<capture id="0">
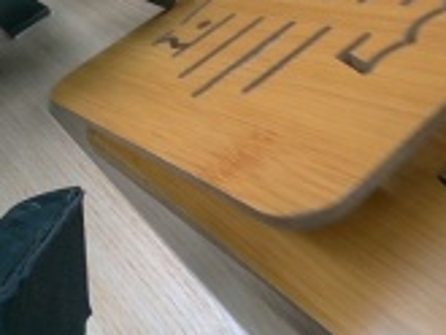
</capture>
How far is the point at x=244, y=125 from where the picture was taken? approximately 14.5 cm
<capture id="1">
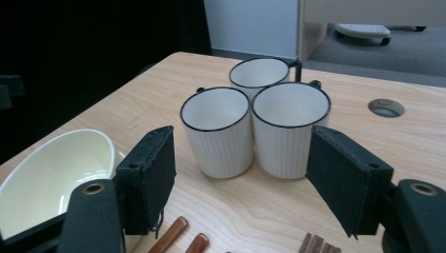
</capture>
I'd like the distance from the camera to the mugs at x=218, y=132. approximately 24.9 cm
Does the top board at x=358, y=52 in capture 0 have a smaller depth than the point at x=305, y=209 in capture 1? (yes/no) yes
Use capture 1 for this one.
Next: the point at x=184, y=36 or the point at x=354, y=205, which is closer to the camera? the point at x=354, y=205
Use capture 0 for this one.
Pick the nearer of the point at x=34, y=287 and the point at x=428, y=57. the point at x=34, y=287
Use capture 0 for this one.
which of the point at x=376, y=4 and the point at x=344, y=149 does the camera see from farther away the point at x=376, y=4
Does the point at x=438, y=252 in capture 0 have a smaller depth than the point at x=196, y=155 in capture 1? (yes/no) yes
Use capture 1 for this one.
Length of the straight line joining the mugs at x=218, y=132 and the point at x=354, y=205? approximately 18.4 cm
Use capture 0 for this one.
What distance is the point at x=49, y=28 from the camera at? approximately 25.0 cm
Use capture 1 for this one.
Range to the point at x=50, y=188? approximately 25.2 cm
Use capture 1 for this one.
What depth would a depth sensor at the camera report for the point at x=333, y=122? approximately 35.8 cm
